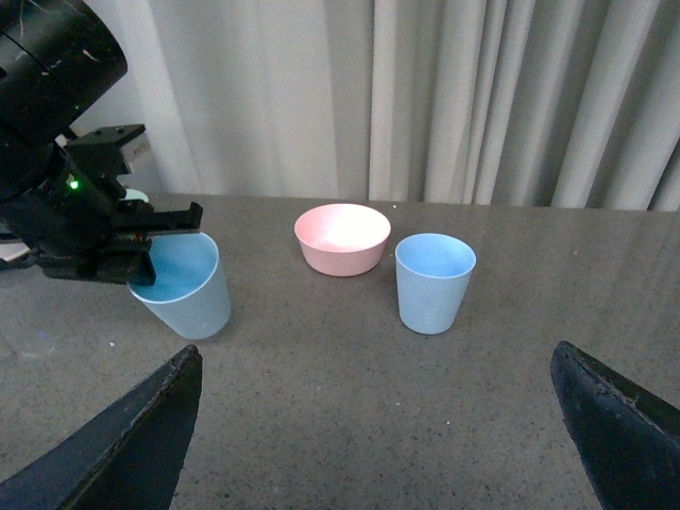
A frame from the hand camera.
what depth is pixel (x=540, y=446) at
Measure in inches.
~13.2 inches
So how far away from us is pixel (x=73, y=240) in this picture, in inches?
~10.8 inches
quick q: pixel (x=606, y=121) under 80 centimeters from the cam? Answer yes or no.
Yes
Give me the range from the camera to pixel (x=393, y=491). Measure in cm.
~30.6 centimeters
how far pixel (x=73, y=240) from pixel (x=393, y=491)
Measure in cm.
~28.2 centimeters
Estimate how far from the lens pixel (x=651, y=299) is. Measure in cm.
~48.8 centimeters
